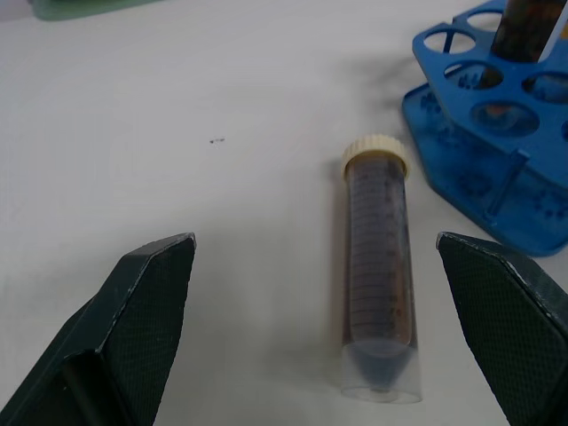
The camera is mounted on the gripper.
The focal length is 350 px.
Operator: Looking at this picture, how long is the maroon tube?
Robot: 0.115 metres
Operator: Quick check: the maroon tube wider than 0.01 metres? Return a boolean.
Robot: true
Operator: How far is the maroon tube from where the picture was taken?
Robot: 0.129 metres
